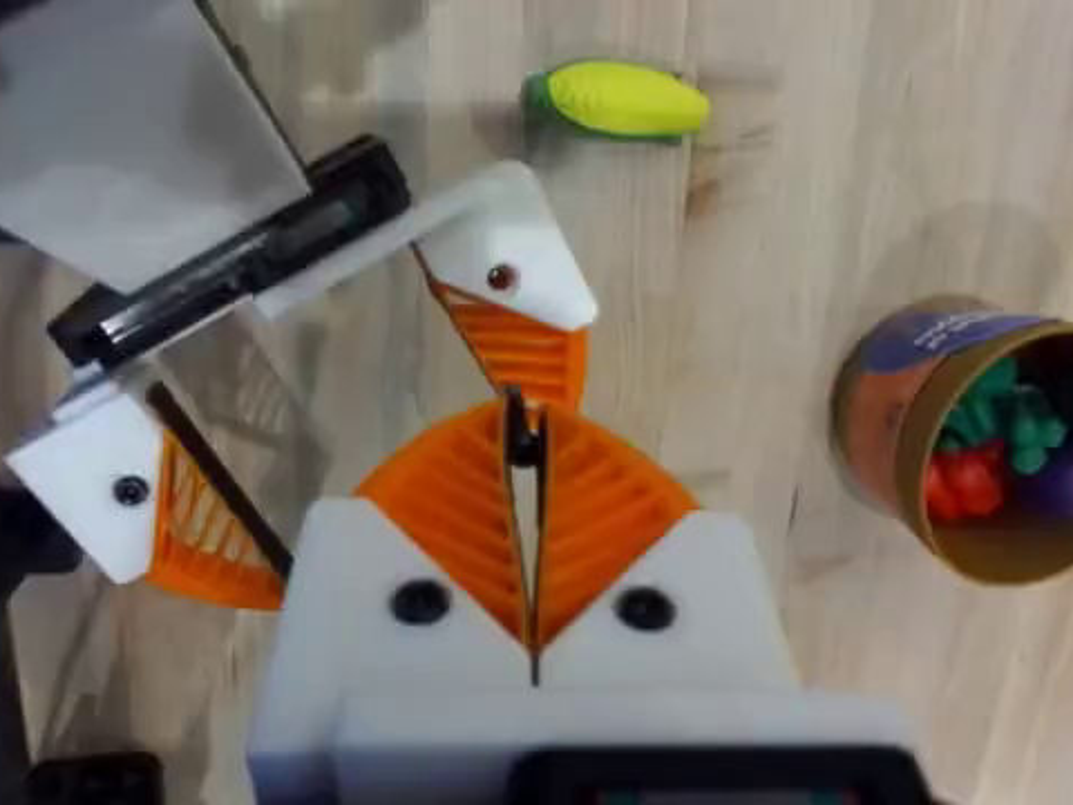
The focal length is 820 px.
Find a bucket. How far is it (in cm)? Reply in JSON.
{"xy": [998, 437], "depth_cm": 43.1}
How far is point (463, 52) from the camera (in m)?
0.395
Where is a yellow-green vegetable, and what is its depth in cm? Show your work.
Pixel: (620, 99)
Edges: (524, 88), (709, 111)
Apparent span = √((709 - 524)² + (111 - 88)²) = 186 px
True span ≈ 9.2 cm
Distance = focal length · true span / apparent span = 820 · 9.2 / 186 = 40.6 cm
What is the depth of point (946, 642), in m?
0.562
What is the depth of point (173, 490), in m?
0.255
